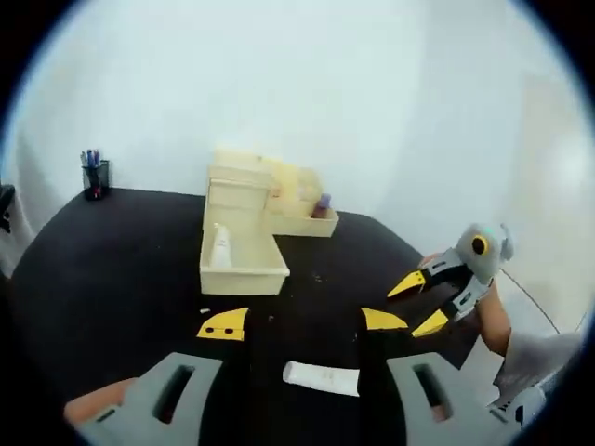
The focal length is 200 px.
Question: The spot at pixel <411, 85> and the spot at pixel <325, 57>: which is further from the camera?
Answer: the spot at pixel <411, 85>

Question: Could you tell me how far apart the spot at pixel <343, 379> and the spot at pixel <329, 72> really are?
Answer: 75.5 cm

Question: In this picture, how far from the camera is the spot at pixel <261, 255>?
Answer: 37.6 cm

Question: I'm checking: the spot at pixel <329, 72> further than 100 cm from the camera? (yes/no)
Answer: no

Question: Next, the distance between the spot at pixel <411, 85> and the spot at pixel <152, 286>.
Answer: 109.7 cm

